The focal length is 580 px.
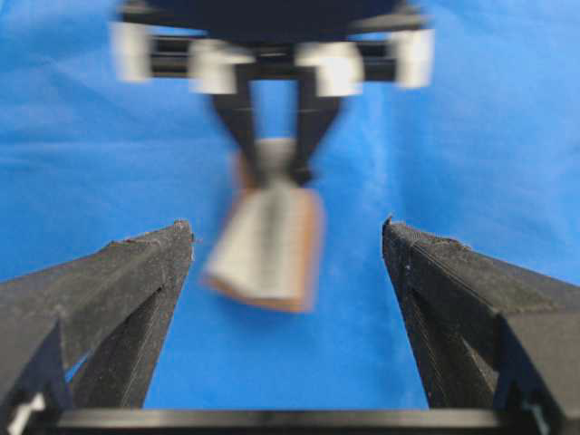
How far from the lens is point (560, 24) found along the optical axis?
395 mm

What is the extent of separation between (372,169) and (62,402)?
0.287m

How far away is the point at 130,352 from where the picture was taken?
13.2 centimetres

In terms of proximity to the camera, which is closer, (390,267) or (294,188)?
(390,267)

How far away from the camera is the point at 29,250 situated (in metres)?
0.347

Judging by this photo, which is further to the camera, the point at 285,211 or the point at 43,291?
the point at 285,211

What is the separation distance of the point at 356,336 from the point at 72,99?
24.0cm

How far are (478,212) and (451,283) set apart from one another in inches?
9.77

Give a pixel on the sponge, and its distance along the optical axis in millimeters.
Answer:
(267,246), 285 millimeters

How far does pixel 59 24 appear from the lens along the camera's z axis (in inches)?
15.95

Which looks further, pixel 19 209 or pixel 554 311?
pixel 19 209

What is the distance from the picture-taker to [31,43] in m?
0.400

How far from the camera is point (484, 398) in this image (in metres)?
0.120

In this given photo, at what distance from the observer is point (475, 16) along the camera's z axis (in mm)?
399

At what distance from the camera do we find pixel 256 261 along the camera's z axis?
0.946 ft

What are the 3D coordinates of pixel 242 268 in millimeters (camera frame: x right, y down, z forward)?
(-19, 28, 291)

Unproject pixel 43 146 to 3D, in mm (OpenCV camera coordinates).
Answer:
(-153, -44, 372)

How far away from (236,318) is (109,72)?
7.49 inches
